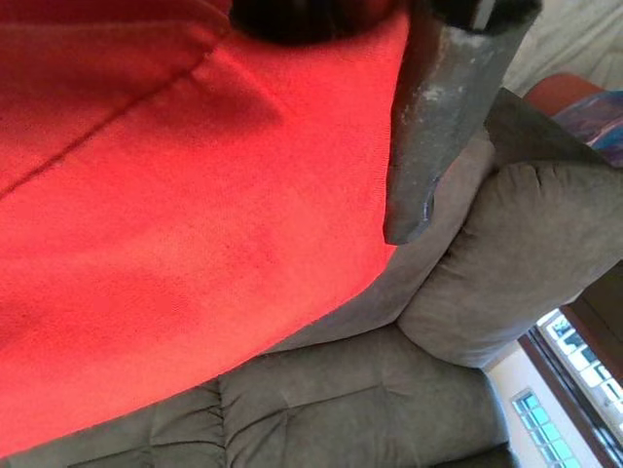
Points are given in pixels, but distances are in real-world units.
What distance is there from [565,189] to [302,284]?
0.610 m

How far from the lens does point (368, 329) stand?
0.929 metres

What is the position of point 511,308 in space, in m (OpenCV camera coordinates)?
(0.380, 0.137, 0.741)

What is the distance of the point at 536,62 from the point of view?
3.373 feet

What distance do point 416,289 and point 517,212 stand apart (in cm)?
30.5

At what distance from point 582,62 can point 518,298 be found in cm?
80.3

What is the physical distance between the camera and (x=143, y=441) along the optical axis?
797 mm

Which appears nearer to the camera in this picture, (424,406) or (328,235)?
(328,235)

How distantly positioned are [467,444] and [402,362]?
24.0 centimetres

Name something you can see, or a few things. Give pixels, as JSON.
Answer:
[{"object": "red cloth", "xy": [195, 225]}]

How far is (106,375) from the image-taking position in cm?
6.3

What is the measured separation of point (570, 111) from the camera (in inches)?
36.53

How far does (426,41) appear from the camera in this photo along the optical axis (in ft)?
0.192

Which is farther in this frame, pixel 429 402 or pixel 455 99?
pixel 429 402

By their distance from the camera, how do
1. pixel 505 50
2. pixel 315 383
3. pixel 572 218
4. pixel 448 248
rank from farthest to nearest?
pixel 315 383, pixel 448 248, pixel 572 218, pixel 505 50

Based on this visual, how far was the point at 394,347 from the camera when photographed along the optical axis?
93.6 centimetres

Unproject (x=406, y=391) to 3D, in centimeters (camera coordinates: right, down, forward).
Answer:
(21.5, 36.1, 90.2)

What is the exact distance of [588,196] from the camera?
1.801 ft
